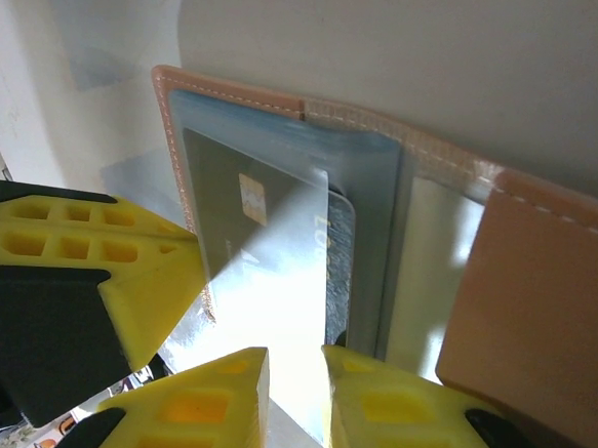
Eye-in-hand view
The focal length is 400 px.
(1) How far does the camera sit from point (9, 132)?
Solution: 39.2 cm or so.
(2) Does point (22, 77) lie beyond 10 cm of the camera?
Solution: yes
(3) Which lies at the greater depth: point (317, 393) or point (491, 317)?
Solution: The more distant is point (317, 393).
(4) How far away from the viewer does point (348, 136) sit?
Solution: That's 7.7 cm.
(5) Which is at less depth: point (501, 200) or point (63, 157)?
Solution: It's point (501, 200).
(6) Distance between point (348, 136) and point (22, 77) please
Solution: 28.2 cm
